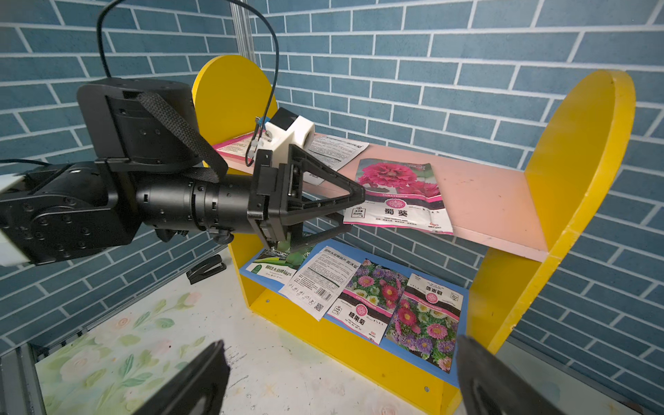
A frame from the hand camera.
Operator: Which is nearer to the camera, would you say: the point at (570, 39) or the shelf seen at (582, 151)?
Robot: The shelf seen at (582, 151)
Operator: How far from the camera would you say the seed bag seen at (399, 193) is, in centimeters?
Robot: Around 30.1 centimeters
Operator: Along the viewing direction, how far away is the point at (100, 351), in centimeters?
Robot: Around 54.3 centimeters
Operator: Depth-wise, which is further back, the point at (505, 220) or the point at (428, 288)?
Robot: The point at (428, 288)
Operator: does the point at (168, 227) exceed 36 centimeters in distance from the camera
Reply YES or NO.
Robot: NO
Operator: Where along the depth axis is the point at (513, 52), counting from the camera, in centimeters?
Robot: Around 39.2 centimeters
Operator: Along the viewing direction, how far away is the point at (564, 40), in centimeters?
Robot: Around 35.3 centimeters
